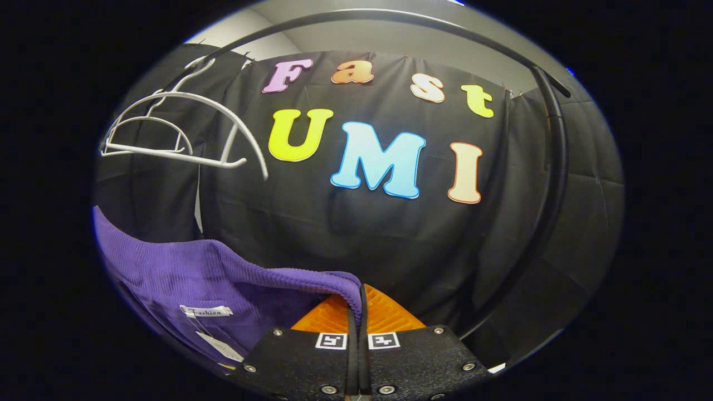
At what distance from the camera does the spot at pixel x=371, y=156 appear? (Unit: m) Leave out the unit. 0.728
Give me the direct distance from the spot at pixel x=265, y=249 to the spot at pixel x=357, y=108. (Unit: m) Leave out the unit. 0.886
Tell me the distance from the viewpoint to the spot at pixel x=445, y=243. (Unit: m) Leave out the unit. 0.764
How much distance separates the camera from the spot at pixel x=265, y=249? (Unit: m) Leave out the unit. 0.753
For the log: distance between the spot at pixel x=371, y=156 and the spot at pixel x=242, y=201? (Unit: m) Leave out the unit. 0.655
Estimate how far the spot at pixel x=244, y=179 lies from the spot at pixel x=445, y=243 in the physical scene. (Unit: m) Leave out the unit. 1.031
